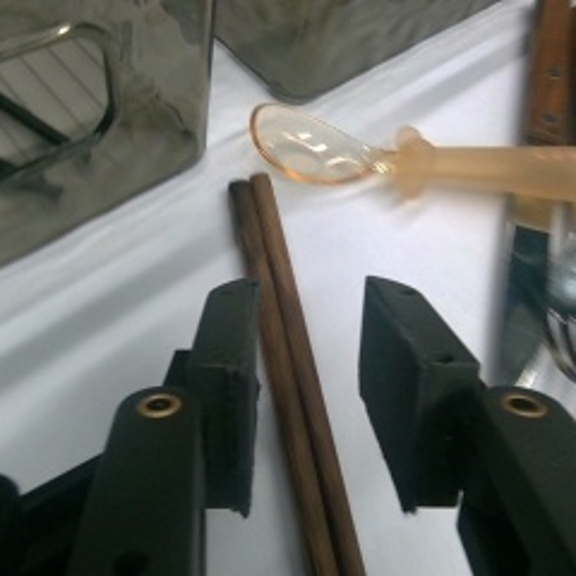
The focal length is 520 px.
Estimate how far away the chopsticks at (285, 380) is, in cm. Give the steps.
Physical size ≈ 1.2 cm
Edges: (270, 384), (314, 373)
Size in pixels = √((314 − 270)² + (384 − 373)²) = 45 px
Distance = focal length × physical size ÷ size in pixels = 520 × 1.2 ÷ 45 = 13.9 cm
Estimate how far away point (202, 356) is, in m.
0.076
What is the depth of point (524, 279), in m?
0.161
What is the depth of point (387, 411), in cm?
8.8
